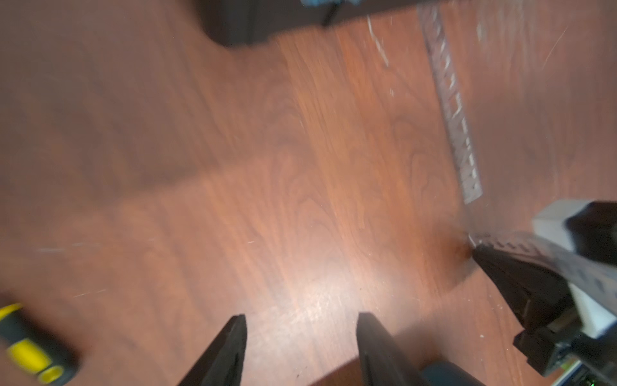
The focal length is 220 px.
| the yellow-handled screwdriver near (50, 361) fingertip range (centimeters) | 18 |
